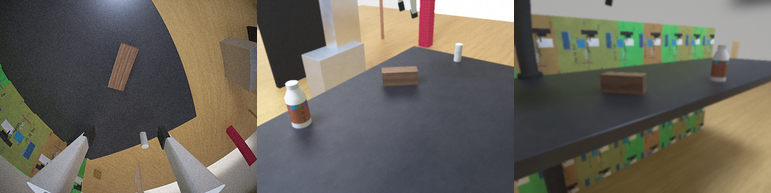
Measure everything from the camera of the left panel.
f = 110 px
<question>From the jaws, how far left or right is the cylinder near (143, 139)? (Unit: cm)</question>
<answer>right 6.7 cm</answer>
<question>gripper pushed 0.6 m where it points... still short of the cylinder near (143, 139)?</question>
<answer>no</answer>
